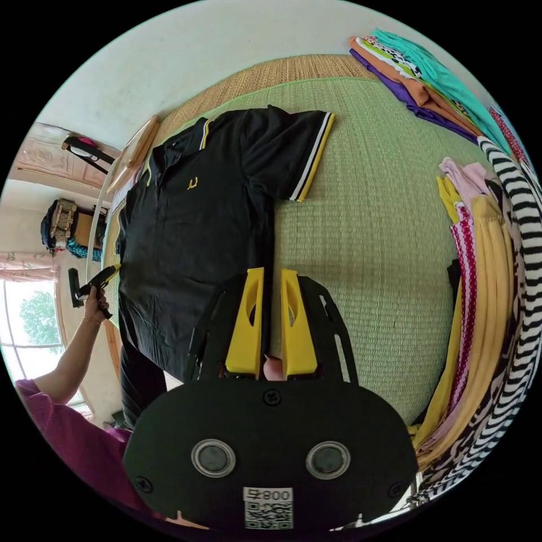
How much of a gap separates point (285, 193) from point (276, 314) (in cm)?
14.4

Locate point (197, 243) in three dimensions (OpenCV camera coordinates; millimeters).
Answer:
(-124, -52, 239)

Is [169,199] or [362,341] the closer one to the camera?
[362,341]

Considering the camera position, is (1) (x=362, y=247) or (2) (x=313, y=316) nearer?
(2) (x=313, y=316)

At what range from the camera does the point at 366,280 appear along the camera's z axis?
15.5cm

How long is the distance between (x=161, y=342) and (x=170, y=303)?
0.100 m

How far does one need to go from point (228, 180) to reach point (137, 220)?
343 millimetres

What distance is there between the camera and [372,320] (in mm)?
149

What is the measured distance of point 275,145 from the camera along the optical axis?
188 millimetres

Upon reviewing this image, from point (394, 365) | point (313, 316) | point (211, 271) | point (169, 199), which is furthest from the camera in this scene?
point (169, 199)

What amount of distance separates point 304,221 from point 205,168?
226mm

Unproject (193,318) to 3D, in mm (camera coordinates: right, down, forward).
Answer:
(-131, 70, 235)

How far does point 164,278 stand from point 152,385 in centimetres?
36.7

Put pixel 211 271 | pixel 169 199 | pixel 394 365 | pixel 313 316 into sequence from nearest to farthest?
pixel 313 316
pixel 394 365
pixel 211 271
pixel 169 199

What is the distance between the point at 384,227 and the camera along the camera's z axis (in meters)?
0.148

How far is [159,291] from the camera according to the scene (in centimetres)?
27.6

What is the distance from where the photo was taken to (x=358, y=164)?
0.158 metres

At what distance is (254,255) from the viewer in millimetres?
192

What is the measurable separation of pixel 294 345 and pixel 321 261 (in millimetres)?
124

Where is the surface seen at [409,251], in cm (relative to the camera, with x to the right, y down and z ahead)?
(15.1, -2.6, 13.6)

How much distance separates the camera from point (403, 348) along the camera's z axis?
0.430ft

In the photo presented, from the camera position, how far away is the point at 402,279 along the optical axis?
13.8 cm
